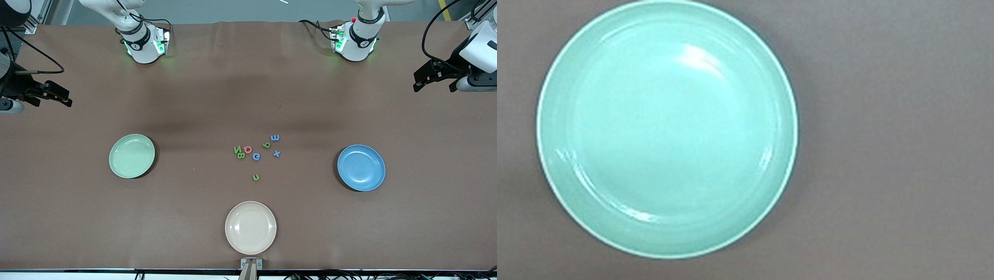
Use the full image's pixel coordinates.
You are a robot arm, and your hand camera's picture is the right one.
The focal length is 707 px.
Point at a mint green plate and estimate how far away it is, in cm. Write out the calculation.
Position in the image: (667, 127)
Endpoints: (536, 129), (798, 129)
Size in pixels = 798 - 536 = 262 px
Actual size ≈ 19.9 cm
Depth = focal length · actual size / size in pixels = 707 · 19.9 / 262 = 53.7 cm
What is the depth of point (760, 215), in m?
0.542
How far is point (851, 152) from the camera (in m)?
0.559
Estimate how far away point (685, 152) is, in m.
0.558
